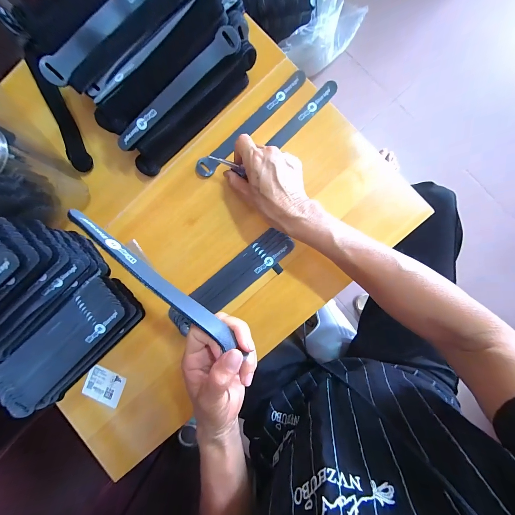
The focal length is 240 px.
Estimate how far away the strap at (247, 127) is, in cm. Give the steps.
Endpoints: (197, 175), (302, 72)
Real size ~ 21.1 cm
Size in pixels = sqrt((302 - 197)**2 + (175 - 72)**2) = 147 px
Distance = focal length * real size / size in pixels = 240 * 21.1 / 147 = 34.4 cm
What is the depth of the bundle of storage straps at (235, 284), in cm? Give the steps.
Endpoints: (178, 329), (289, 238)
Real size ~ 20.4 cm
Size in pixels = sqrt((289 - 178)**2 + (329 - 238)**2) = 144 px
Distance = focal length * real size / size in pixels = 240 * 20.4 / 144 = 34.0 cm
